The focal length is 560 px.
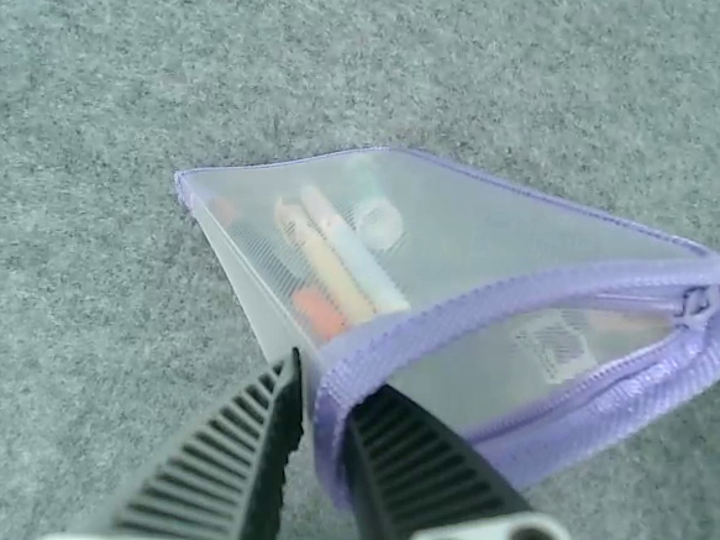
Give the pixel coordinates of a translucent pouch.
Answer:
[476,245]

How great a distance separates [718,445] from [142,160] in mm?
367

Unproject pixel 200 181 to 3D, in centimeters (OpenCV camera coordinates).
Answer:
(-7.5, -4.2, 26.3)

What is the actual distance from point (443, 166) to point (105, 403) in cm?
21.0

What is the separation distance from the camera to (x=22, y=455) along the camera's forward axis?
24.6 cm

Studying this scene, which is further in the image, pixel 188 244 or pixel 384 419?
pixel 188 244

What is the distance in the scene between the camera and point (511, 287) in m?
0.120

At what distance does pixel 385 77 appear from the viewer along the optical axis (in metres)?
0.325

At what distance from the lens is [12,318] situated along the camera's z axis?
0.835 feet

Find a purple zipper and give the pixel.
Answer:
(537,300)

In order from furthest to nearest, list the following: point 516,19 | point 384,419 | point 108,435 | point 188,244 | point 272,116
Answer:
point 516,19 → point 272,116 → point 188,244 → point 108,435 → point 384,419

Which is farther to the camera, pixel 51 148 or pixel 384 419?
pixel 51 148

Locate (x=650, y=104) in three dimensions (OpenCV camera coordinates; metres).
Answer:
(0.190, -0.108, 0.371)

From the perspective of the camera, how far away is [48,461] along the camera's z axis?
24.9cm

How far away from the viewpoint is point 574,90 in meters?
0.357

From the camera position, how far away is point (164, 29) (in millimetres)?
297

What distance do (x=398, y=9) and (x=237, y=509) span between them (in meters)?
0.318

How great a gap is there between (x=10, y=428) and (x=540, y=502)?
0.266 m

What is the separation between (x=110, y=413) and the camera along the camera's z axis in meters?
0.258
